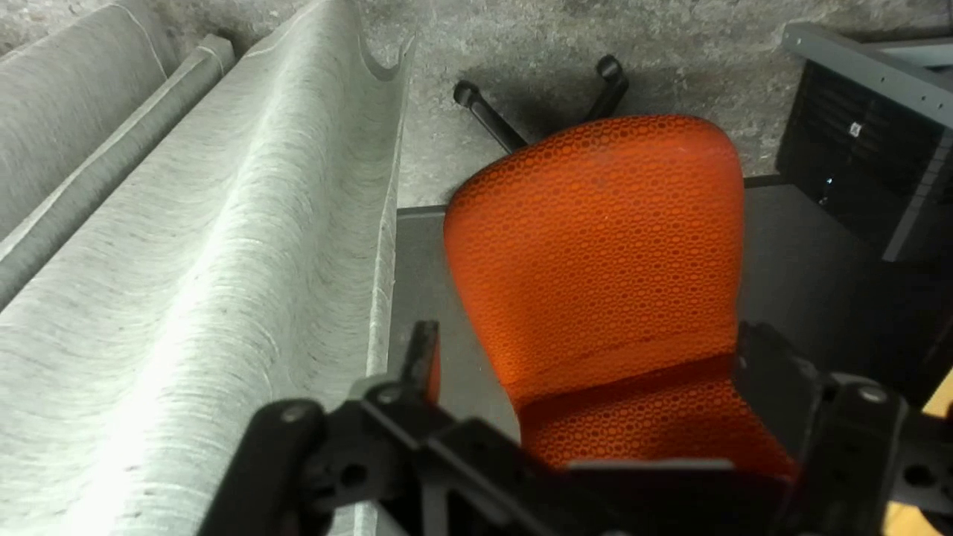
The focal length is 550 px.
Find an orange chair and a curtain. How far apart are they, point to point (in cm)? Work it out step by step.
Orange chair: at (610, 239), depth ≈ 92.4 cm
Curtain: at (246, 223), depth ≈ 44.4 cm
Difference in the image plane ≈ 41.0 cm
Depth difference = 92.4 - 44.4 = 48.0 cm
Straight-line distance = √(difference in the image plane² + depth difference²) = √(41.0² + 48.0²) = 63.1 cm
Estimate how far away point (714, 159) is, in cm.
86.7
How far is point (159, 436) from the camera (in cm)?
28.4
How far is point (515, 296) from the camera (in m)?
0.967
